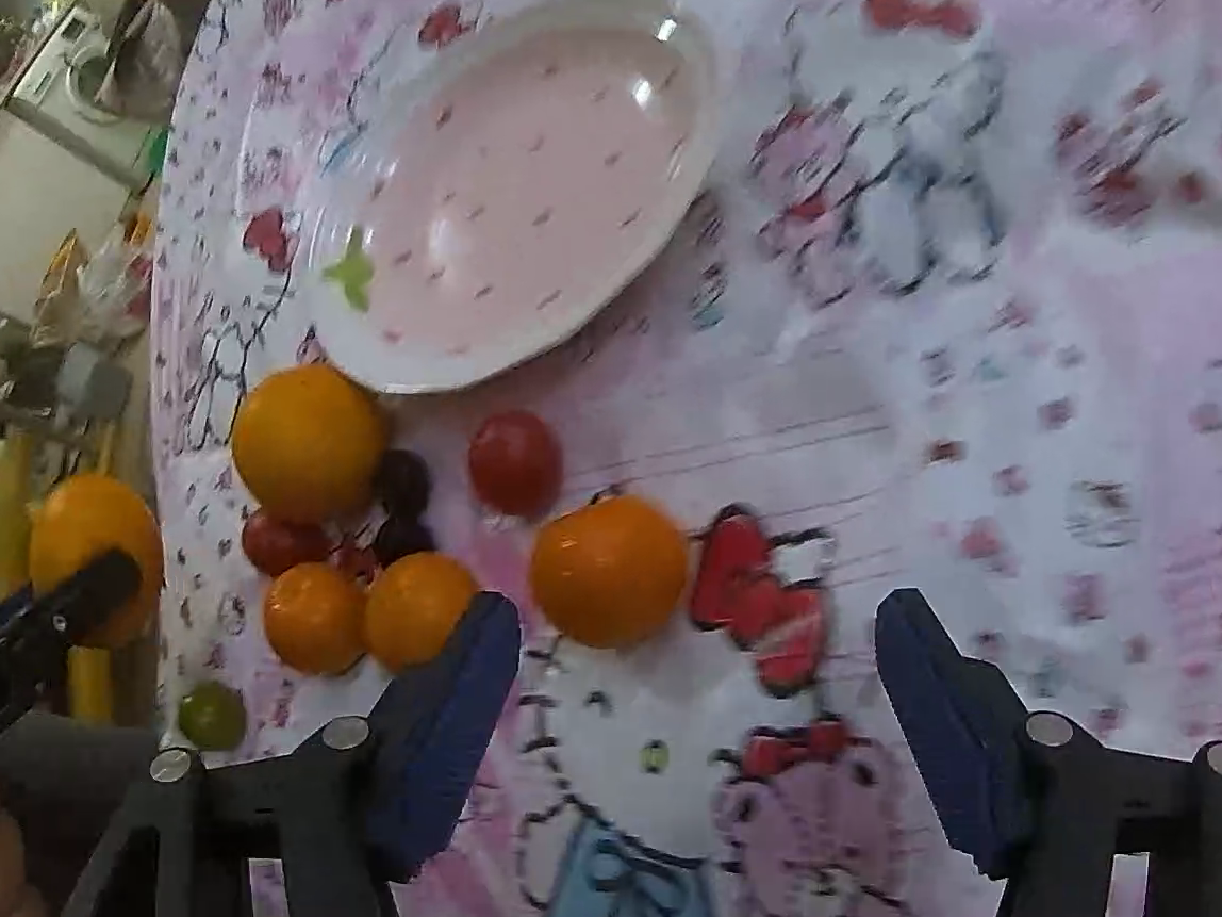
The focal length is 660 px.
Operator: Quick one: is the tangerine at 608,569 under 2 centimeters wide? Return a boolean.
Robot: false
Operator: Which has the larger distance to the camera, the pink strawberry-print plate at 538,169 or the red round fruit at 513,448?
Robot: the pink strawberry-print plate
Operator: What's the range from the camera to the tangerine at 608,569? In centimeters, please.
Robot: 15.7 centimeters
